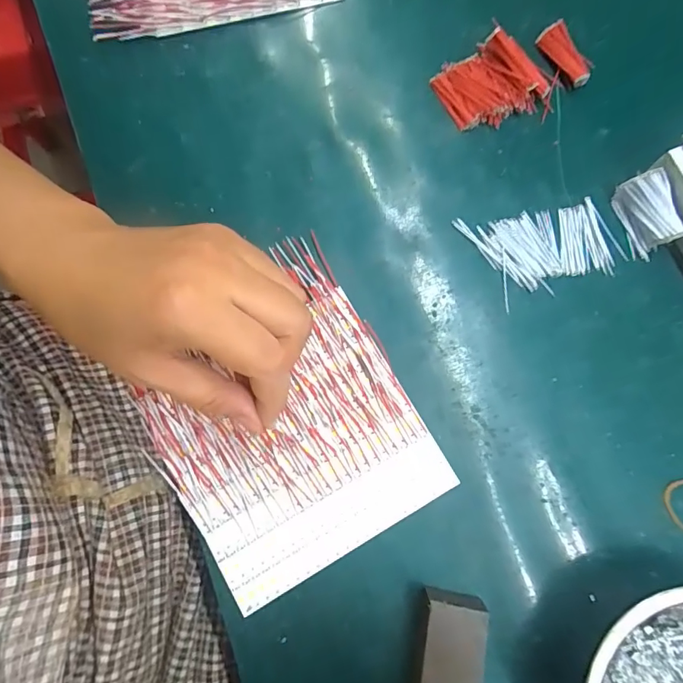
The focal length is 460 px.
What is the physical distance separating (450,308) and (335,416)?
100 millimetres

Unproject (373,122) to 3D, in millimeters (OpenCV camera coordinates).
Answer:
(22, -151, 320)

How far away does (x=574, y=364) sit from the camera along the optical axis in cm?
28.6

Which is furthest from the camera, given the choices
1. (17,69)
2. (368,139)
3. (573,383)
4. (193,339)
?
(17,69)

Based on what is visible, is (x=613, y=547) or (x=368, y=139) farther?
(x=368, y=139)

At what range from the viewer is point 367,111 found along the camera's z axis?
321mm

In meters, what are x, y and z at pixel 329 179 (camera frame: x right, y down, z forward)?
(-0.008, -0.109, 0.313)

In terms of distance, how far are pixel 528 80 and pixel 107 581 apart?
41.0 cm

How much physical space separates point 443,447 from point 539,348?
8.7 centimetres

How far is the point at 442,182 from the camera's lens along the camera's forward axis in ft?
1.019

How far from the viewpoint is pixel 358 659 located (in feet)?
0.849

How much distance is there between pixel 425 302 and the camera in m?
0.295

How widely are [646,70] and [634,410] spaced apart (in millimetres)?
240

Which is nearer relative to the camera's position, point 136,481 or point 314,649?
point 314,649

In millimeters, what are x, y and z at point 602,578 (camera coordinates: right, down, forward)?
(148, 134, 262)

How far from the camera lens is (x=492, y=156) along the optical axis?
0.315 metres

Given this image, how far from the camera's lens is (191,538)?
34.0 centimetres

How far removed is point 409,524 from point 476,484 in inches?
1.80

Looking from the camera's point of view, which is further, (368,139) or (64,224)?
(368,139)

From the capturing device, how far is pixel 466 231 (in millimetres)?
302

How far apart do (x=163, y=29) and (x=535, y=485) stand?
40.1 cm

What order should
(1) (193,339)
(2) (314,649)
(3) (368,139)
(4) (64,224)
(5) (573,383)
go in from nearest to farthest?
(1) (193,339) < (4) (64,224) < (2) (314,649) < (5) (573,383) < (3) (368,139)

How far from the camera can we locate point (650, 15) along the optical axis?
338mm
